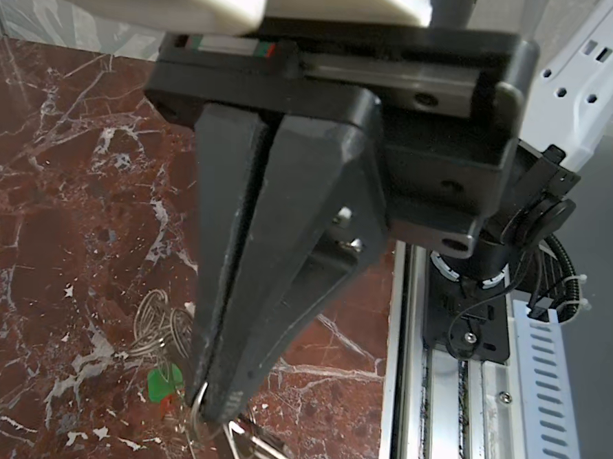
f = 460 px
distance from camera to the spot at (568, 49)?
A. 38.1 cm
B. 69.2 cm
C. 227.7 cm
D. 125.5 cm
A.
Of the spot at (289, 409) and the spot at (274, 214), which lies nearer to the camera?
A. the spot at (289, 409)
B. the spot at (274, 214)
B.
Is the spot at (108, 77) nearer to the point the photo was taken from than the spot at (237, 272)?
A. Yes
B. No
B.
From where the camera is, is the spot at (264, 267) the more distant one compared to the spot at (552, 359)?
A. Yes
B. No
B.
